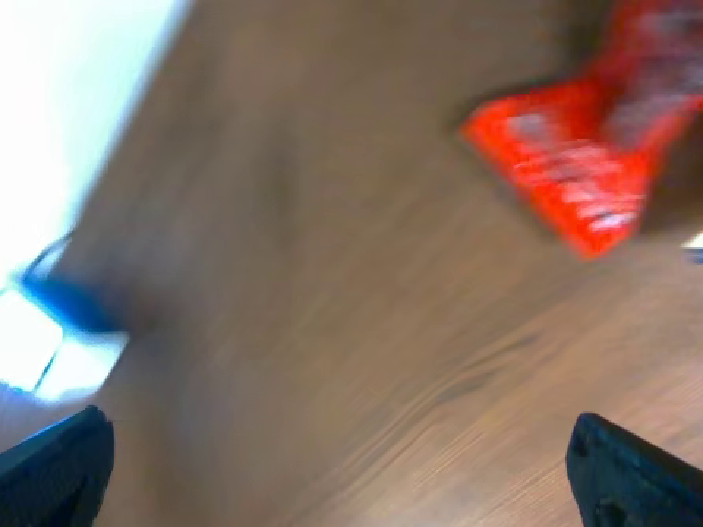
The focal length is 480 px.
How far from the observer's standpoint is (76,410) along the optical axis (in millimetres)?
562

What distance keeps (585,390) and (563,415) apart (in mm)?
24

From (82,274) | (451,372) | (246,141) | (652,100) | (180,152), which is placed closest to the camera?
(652,100)

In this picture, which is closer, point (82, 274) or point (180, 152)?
point (180, 152)

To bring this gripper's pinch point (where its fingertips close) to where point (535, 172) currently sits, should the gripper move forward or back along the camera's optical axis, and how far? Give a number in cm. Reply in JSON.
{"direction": "forward", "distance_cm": 22.4}

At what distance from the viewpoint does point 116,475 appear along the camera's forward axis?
54.3 centimetres

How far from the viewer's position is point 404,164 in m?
0.367

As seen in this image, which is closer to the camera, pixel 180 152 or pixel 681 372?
pixel 681 372

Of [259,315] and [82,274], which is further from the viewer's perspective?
[82,274]

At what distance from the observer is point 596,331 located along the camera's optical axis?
0.321 meters

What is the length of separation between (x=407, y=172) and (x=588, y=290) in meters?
0.152

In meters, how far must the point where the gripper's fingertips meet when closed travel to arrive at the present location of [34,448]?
0.052

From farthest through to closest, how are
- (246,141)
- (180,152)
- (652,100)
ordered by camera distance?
(180,152)
(246,141)
(652,100)

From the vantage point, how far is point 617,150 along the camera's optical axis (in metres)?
0.304

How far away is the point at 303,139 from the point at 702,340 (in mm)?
317

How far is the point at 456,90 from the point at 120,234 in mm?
375

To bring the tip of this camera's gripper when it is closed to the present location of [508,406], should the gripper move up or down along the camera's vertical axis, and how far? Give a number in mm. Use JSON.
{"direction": "down", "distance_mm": 69}

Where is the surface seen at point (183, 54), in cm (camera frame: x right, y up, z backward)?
(-16.1, 20.1, -44.9)

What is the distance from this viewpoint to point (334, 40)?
1.258ft

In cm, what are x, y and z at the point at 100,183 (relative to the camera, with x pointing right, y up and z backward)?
(-27.7, 8.8, -51.3)

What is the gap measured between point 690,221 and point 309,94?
0.288m

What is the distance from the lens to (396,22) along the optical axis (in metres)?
0.361

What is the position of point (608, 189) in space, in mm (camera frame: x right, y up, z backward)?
(164, 47, -306)

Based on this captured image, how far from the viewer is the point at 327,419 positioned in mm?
415

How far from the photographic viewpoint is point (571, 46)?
313 millimetres

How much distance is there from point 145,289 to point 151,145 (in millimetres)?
149

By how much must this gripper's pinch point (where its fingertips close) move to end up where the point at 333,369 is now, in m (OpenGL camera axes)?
(-0.013, -0.057, -0.314)
